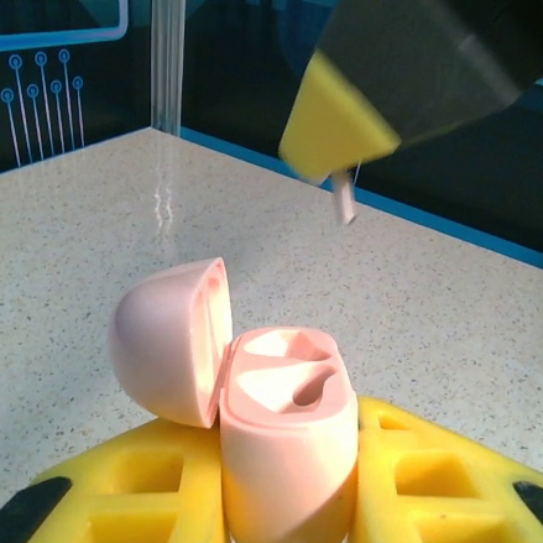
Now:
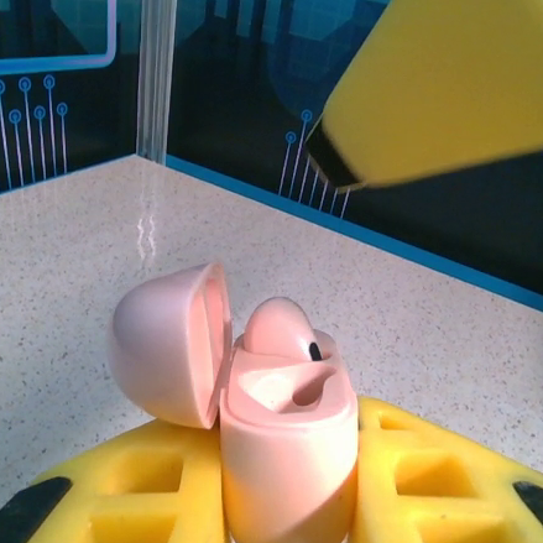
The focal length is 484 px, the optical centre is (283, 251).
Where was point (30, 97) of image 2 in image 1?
[46, 71]
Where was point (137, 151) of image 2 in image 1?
[152, 124]
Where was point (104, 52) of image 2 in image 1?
[117, 25]
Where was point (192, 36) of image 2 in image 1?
[203, 6]
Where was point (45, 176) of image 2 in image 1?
[63, 149]
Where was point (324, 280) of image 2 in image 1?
[336, 244]
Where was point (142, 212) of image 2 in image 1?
[159, 181]
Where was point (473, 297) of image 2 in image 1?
[484, 260]
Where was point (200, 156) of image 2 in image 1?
[214, 127]
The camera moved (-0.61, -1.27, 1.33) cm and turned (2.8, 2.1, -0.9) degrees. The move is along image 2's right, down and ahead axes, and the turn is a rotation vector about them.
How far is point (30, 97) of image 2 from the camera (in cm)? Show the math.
Match in image 1: (46, 71)
Lens distortion: small
With the camera's turn undone = (46, 71) rotated by (-2.8, -2.1, 0.9) degrees = (31, 91)
Parallax in y = 91 - 97 = -6 px, too small to triangulate
Depth by eye ≈ 62.8 cm
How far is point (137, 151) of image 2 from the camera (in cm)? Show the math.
Match in image 1: (152, 124)
Lens distortion: small
With the camera's turn undone = (152, 124) rotated by (-2.8, -2.1, 0.9) degrees = (136, 146)
Parallax in y = 146 - 151 = -5 px, too small to triangulate
Depth by eye ≈ 84.5 cm
